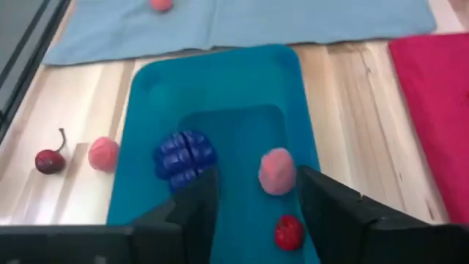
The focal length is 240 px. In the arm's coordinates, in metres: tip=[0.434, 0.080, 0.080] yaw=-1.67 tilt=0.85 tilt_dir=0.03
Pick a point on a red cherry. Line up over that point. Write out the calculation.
Red cherry: at (49, 160)
Where the gripper would land: (264, 208)
Gap right in the picture ≈ -0.201 m
Gap up in the picture ≈ 0.044 m
Picture right, in the arm's axes = (cos(yaw), sin(yaw)) = (cos(-1.67), sin(-1.67)) = (-0.099, -0.995)
Picture up, in the arm's axes = (-sin(yaw), cos(yaw)) = (0.995, -0.099)
Move = gap right · picture right + gap up · picture up = -0.201 · (-0.099, -0.995) + 0.044 · (0.995, -0.099) = (0.064, 0.196) m
Goal = tip + move = (0.434, 0.080) + (0.064, 0.196) = (0.498, 0.276) m
Distance to move = √(0.064² + 0.196²) = 0.206 m
Lined up before moving (within 0.02 m)? 0.206 ≥ 0.02, so no
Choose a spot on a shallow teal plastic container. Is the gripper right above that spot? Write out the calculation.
Shallow teal plastic container: at (229, 94)
Where the gripper would land: (264, 208)
Gap right in the picture ≈ -0.027 m
Gap up in the picture ≈ 0.097 m
Picture right, in the arm's axes = (cos(yaw), sin(yaw)) = (cos(-1.67), sin(-1.67)) = (-0.099, -0.995)
Picture up, in the arm's axes = (-sin(yaw), cos(yaw)) = (0.995, -0.099)
Move = gap right · picture right + gap up · picture up = -0.027 · (-0.099, -0.995) + 0.097 · (0.995, -0.099) = (0.099, 0.017) m
Goal = tip + move = (0.434, 0.080) + (0.099, 0.017) = (0.533, 0.097) m
Distance to move = √(0.099² + 0.017²) = 0.100 m
Lined up (within 0.02 m)? 0.100 ≥ 0.02, so no
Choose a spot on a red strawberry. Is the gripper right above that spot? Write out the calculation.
Red strawberry: at (289, 226)
Where the gripper would land: (264, 208)
Gap right in the picture ≈ 0.017 m
Gap up in the picture ≈ -0.015 m
Picture right, in the arm's axes = (cos(yaw), sin(yaw)) = (cos(-1.67), sin(-1.67)) = (-0.099, -0.995)
Picture up, in the arm's axes = (-sin(yaw), cos(yaw)) = (0.995, -0.099)
Move = gap right · picture right + gap up · picture up = 0.017 · (-0.099, -0.995) + (-0.015) · (0.995, -0.099) = (-0.017, -0.015) m
Goal = tip + move = (0.434, 0.080) + (-0.017, -0.015) = (0.417, 0.065) m
Distance to move = √((-0.017)² + (-0.015)²) = 0.023 m
Lined up (within 0.02 m)? 0.023 ≥ 0.02, so no
